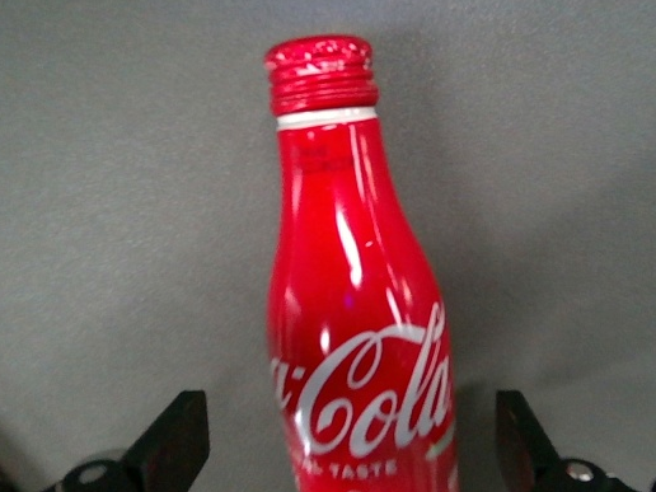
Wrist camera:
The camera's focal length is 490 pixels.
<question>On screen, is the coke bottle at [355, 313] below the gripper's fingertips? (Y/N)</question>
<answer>N</answer>
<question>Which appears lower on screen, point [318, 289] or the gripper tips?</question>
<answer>the gripper tips</answer>
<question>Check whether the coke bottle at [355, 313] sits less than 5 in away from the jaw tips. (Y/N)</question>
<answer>Y</answer>
